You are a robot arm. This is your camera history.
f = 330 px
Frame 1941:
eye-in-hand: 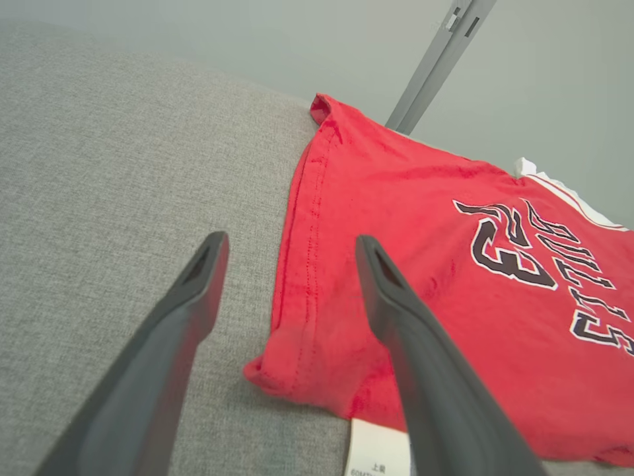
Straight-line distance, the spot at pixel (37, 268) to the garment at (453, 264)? distance from the spot at pixel (37, 268) to the garment at (453, 264) is roughly 22.3 cm
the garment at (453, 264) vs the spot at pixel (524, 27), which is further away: Given the garment at (453, 264) and the spot at pixel (524, 27), the farther one from the lens is the spot at pixel (524, 27).
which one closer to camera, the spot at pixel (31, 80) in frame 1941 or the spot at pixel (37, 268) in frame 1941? Of the spot at pixel (31, 80) in frame 1941 and the spot at pixel (37, 268) in frame 1941, the shallower in depth is the spot at pixel (37, 268) in frame 1941.
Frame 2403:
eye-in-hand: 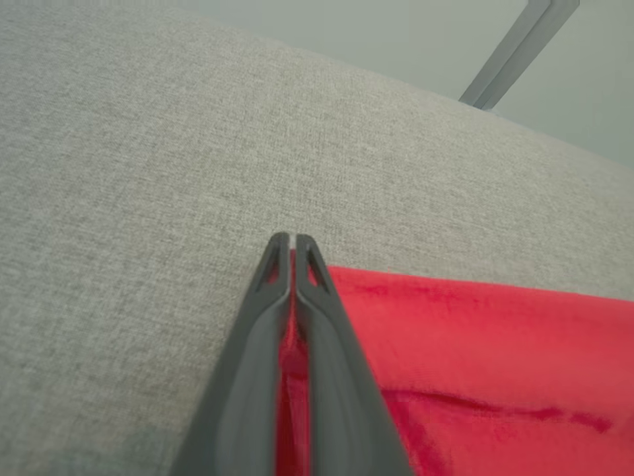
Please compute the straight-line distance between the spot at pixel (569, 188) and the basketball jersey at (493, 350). The direct distance between the spot at pixel (569, 188) and the basketball jersey at (493, 350) works out to 14.0 cm.
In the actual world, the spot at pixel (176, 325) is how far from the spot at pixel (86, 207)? The distance separating the spot at pixel (176, 325) and the spot at pixel (86, 207) is roughly 5.0 cm.
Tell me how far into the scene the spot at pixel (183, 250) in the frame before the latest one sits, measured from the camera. The depth of the spot at pixel (183, 250) in the frame before the latest one is 15.2 cm.
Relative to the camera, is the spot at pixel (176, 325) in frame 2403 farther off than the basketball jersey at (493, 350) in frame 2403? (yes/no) No.
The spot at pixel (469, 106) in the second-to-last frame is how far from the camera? The camera is separated from the spot at pixel (469, 106) in the second-to-last frame by 67.2 cm.
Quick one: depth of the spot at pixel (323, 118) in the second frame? The spot at pixel (323, 118) in the second frame lies at roughly 16.6 cm from the camera.
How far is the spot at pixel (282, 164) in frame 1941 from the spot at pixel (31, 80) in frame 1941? Measured point to point, the spot at pixel (282, 164) in frame 1941 and the spot at pixel (31, 80) in frame 1941 are 18.2 cm apart.
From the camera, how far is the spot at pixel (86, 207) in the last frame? From the lens, the spot at pixel (86, 207) in the last frame is about 9.6 cm away.
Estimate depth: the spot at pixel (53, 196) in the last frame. The estimated depth of the spot at pixel (53, 196) in the last frame from the camera is 9.4 cm.
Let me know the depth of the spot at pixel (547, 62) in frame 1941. The image puts the spot at pixel (547, 62) in frame 1941 at a depth of 62.2 cm.
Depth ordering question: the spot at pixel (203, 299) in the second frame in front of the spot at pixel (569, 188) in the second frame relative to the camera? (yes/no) Yes.
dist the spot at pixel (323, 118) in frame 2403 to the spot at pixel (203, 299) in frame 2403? The actual distance between the spot at pixel (323, 118) in frame 2403 and the spot at pixel (203, 299) in frame 2403 is close to 11.4 cm.
